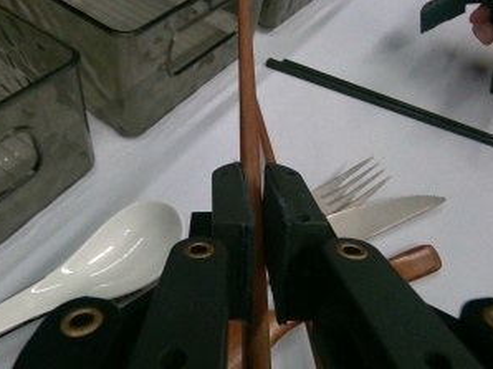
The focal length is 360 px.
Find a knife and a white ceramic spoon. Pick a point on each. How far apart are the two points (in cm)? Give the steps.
Knife: pixel (369, 219), depth ≈ 21.3 cm
White ceramic spoon: pixel (114, 265), depth ≈ 17.4 cm
Offset in the image plane ≈ 14.1 cm
Depth offset = 21.3 − 17.4 = 3.9 cm
Distance = √(offset in the image plane² + depth offset²) = √(14.1² + 3.9²) = 14.6 cm
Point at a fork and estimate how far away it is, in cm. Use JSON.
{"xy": [335, 194], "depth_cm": 23.0}
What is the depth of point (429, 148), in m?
0.272
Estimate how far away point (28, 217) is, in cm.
18.5
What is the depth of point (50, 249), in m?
0.181
